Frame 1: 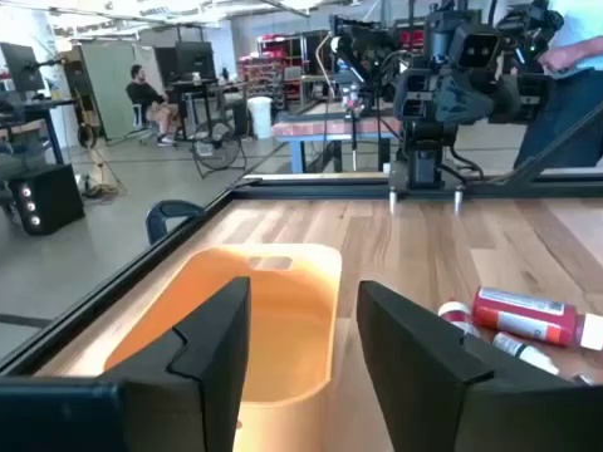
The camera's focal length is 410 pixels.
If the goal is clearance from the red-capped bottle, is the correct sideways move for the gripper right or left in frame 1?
left

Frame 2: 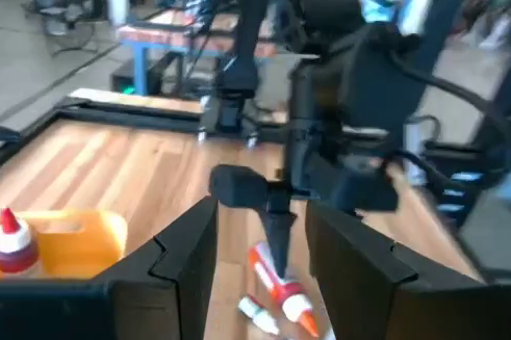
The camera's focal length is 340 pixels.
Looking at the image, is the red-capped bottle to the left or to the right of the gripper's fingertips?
left

